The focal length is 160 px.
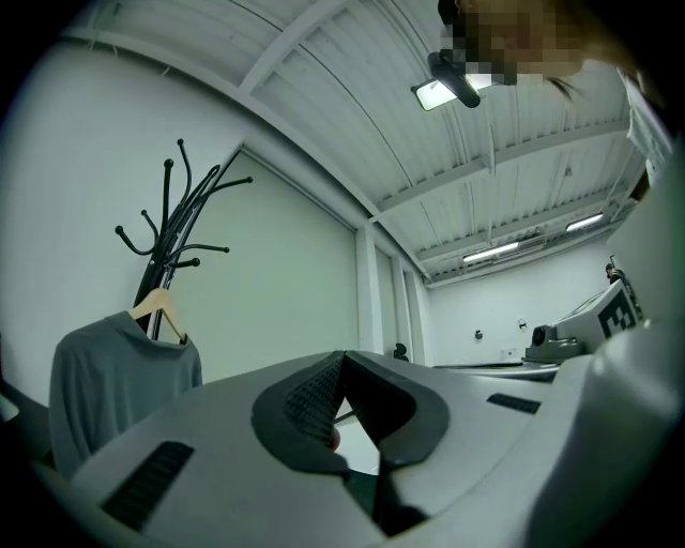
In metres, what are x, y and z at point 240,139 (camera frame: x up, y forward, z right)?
(1.007, 0.882, -0.762)

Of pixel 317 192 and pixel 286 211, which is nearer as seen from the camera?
pixel 286 211

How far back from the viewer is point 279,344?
3.199 feet

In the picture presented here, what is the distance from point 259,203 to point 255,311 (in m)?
0.803

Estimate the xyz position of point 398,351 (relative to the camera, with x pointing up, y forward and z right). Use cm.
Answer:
(-104.7, 198.2, 75.9)

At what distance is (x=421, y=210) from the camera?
7.219ft

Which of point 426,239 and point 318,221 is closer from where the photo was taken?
point 318,221

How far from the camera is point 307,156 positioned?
4.496 ft

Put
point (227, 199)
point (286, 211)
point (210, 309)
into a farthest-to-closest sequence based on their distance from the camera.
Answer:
point (286, 211)
point (227, 199)
point (210, 309)

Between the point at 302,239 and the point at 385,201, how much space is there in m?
1.330

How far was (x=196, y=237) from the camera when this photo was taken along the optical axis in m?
0.722

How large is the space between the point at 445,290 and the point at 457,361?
196.4 cm

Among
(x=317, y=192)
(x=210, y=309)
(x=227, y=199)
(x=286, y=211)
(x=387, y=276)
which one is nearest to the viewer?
(x=210, y=309)

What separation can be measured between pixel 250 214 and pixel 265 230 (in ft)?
0.523

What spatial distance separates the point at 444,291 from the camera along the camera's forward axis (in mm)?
4195

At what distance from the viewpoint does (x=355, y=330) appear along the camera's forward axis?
162.4 centimetres

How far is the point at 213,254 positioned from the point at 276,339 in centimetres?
65.5

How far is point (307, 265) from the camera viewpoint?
1.350 meters

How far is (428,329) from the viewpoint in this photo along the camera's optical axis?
3.461 m

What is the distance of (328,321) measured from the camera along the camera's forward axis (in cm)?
136.5

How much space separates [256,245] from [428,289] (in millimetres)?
4725

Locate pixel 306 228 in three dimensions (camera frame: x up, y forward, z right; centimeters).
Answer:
(42.0, 144.7, -32.8)

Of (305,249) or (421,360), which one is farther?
(421,360)
